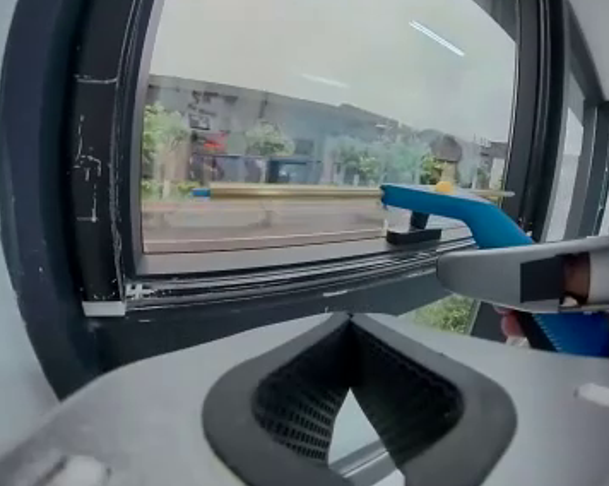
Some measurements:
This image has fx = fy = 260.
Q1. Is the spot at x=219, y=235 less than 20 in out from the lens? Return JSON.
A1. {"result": true}

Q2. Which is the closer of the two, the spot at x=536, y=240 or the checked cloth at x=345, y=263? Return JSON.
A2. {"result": null}

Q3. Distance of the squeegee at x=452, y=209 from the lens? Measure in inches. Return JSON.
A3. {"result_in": 5.8}

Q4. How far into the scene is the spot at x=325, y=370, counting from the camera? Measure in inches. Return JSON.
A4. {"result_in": 3.8}

